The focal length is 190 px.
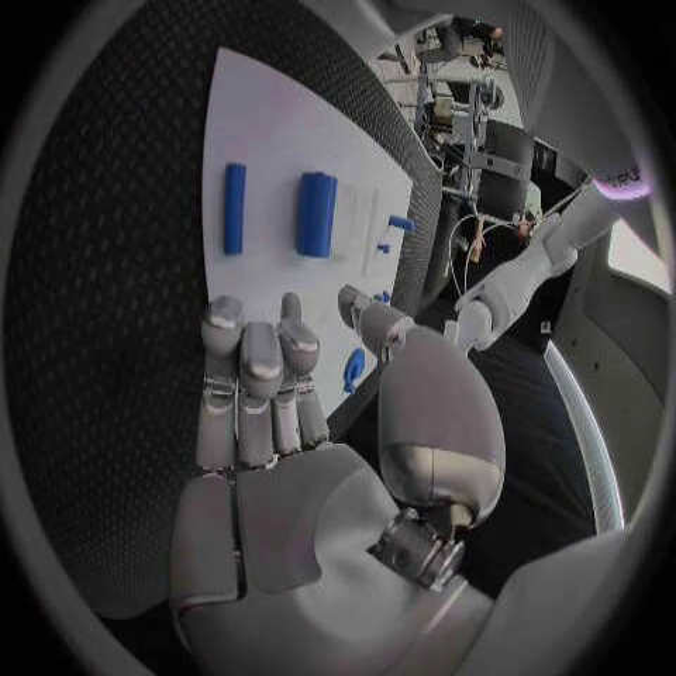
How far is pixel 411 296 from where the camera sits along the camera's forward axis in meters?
0.585

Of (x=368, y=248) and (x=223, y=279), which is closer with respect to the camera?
(x=223, y=279)

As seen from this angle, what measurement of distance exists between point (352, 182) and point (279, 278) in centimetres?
13.4

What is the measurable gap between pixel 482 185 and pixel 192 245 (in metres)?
1.572

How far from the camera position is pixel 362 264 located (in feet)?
0.906

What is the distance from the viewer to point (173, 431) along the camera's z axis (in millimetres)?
130

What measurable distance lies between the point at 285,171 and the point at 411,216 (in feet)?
1.153

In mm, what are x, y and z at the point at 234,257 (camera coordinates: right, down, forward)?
(-77, -50, 132)

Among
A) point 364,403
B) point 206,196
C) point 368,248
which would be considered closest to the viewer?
point 206,196

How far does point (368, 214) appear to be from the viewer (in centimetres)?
24.3

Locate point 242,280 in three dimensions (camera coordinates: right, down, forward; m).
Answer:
(-0.075, -0.037, 0.144)

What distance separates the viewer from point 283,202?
0.491ft

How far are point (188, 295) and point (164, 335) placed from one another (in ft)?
0.103

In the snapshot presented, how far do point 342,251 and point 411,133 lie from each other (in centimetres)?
28.3

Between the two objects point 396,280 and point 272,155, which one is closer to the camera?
point 272,155

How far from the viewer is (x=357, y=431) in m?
0.538

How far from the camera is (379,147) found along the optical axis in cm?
21.6

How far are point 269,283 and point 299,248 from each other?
0.039 metres

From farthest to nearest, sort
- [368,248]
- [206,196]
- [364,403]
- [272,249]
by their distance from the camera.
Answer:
[364,403] > [368,248] > [272,249] > [206,196]

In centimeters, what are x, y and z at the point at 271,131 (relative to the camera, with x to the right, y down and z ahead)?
(-5.0, -13.2, 11.3)

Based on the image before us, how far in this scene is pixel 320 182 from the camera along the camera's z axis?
145 mm

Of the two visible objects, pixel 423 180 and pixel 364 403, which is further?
pixel 364 403

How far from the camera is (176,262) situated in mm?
102
